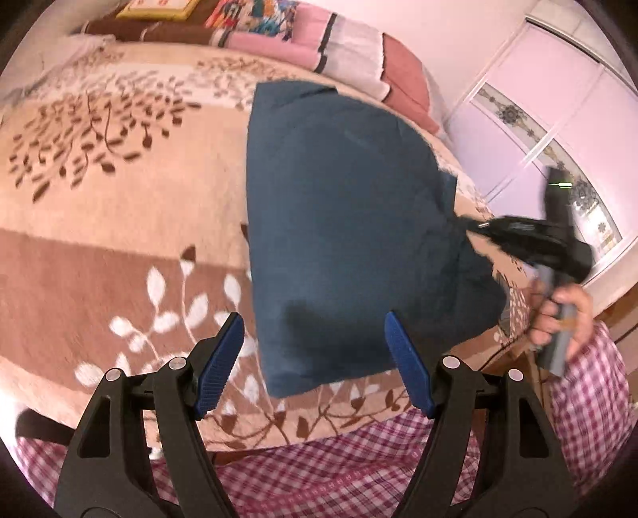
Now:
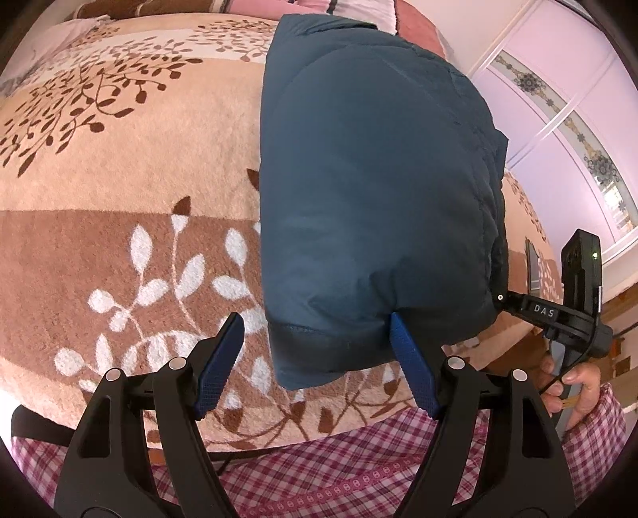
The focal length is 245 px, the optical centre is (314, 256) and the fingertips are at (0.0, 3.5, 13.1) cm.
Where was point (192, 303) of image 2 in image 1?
[198, 332]
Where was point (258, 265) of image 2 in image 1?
[250, 305]
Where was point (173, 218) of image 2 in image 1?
[181, 263]
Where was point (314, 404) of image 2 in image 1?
[293, 413]
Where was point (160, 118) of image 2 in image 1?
[165, 167]
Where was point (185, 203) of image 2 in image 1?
[191, 251]
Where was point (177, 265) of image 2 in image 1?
[185, 302]
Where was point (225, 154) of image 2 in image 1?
[223, 208]
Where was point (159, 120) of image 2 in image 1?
[165, 170]
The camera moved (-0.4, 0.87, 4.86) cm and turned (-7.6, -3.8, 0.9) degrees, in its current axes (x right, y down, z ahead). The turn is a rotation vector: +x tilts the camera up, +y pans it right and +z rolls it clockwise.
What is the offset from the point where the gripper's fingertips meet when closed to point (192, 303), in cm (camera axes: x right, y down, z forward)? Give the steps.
Match in image 1: (198, 332)
Lens distortion: too large to triangulate
Depth ≈ 13.8 cm
Right of the camera ≈ -7.7 cm
Down from the camera ≈ 2.9 cm
From the fingertips = (right, down, depth) - fingertips = (-7.7, 2.9, 13.8) - (0.0, 3.5, 13.1) = (-7.7, -0.6, 0.7) cm
Between the fingers? no
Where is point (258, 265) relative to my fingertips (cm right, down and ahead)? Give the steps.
Match in image 1: (250, 305)
Lens distortion: too large to triangulate
Depth ≈ 16.6 cm
Right of the camera = (x - centre x) · depth / focal length = (258 - 314) · 16.6 / 245 = -3.8 cm
Down from the camera = (y - centre y) · depth / focal length = (265 - 256) · 16.6 / 245 = 0.6 cm
From the fingertips = (right, down, depth) - fingertips = (-3.8, 0.6, 16.6) - (0.0, 3.5, 13.1) = (-3.8, -2.9, 3.5) cm
Between the fingers? no
